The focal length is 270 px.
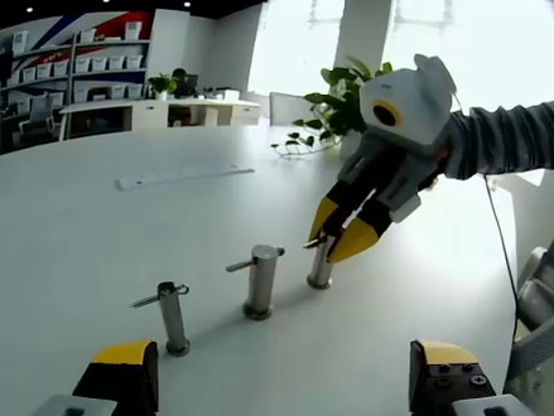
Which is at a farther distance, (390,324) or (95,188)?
(95,188)

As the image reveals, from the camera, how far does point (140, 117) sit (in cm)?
249.8

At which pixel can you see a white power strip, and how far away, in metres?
(187, 175), 0.516 metres

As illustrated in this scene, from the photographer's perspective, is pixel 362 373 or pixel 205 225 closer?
pixel 362 373

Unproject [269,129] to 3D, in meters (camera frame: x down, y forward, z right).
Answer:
(-0.382, 1.255, -0.036)

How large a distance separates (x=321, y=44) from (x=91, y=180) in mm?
3600

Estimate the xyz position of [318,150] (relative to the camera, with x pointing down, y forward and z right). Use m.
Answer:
(-0.209, 0.949, 0.150)

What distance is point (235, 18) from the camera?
4.312 m

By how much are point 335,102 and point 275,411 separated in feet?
2.654

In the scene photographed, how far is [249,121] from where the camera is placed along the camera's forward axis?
3.506 m

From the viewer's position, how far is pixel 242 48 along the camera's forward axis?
429.1 centimetres

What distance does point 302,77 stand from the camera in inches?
137.65

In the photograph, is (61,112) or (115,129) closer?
(61,112)

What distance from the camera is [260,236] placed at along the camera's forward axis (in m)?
0.350

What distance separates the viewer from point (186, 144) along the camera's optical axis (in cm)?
76.0

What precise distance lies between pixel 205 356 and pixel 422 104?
0.848ft

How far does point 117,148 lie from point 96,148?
78 mm

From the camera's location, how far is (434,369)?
2.82 inches
